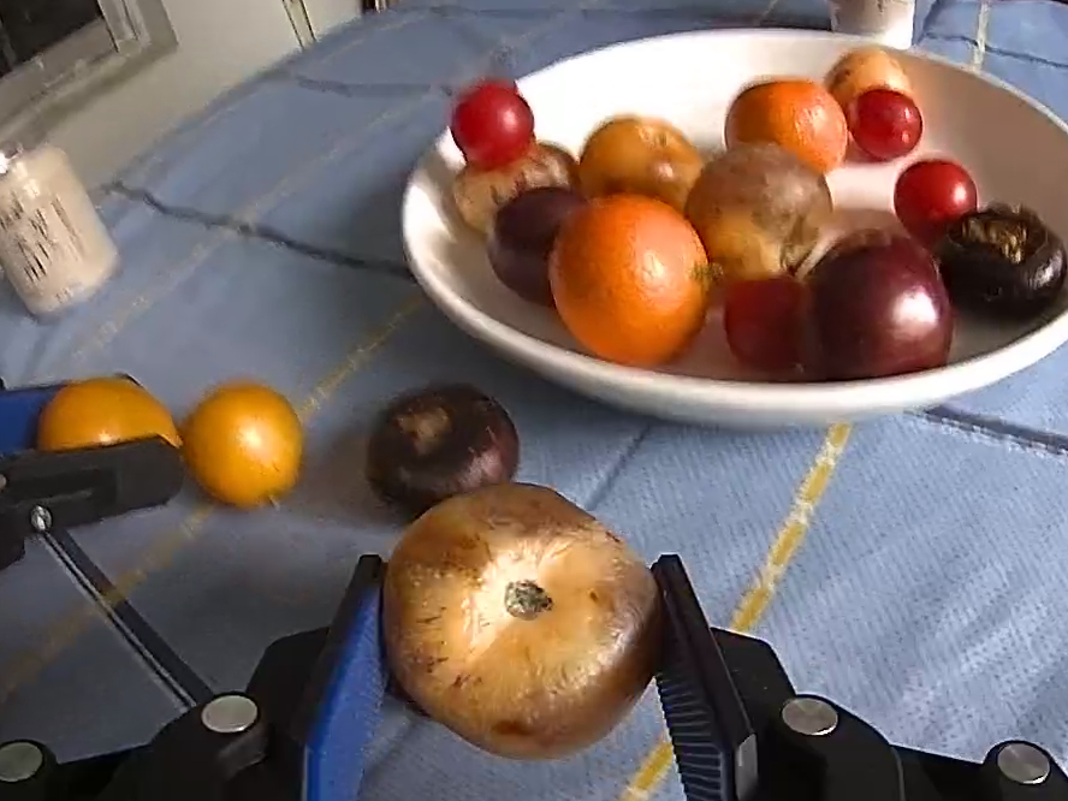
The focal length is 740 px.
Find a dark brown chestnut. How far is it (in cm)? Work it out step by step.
Position in the image: (448, 439)
Opposite edges: (367, 470), (510, 417)
Apparent size = √((510 − 367)² + (470 − 417)²) = 153 px
Actual size ≈ 3.9 cm
Distance = focal length × actual size / apparent size = 740 × 3.9 / 153 = 18.9 cm
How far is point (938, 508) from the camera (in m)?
0.162
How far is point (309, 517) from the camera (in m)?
0.205
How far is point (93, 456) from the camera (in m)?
0.148
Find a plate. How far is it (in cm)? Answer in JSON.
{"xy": [1022, 156], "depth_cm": 22.8}
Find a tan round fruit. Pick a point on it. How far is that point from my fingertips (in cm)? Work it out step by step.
Where the fingertips would meet: at (529, 592), depth ≈ 12.9 cm
Tan round fruit: at (521, 612), depth ≈ 10.5 cm
Ahead = object depth − fingertip depth = 10.5 − 12.9 = -2.4 cm
Right of the fingertips ≈ -0.1 cm
Down from the fingertips ≈ -0.4 cm
Total distance = √(ahead² + right² + down²) = √((-2.4)² + (-0.1)² + (-0.4)²) = 2.4 cm
